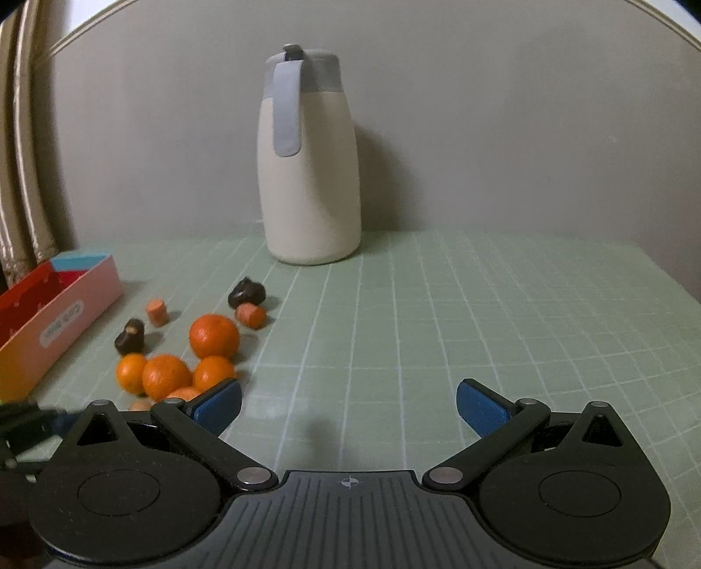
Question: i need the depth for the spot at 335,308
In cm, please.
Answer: roughly 31.9 cm

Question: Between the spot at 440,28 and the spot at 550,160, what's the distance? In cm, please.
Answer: roughly 27.3 cm

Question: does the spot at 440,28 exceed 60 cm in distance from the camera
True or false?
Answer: false

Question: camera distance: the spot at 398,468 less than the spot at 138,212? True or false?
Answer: true

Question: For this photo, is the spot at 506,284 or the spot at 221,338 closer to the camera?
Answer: the spot at 221,338

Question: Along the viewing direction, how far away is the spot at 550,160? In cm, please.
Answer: roughly 42.2 cm

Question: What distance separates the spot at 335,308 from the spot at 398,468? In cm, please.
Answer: roughly 17.9 cm

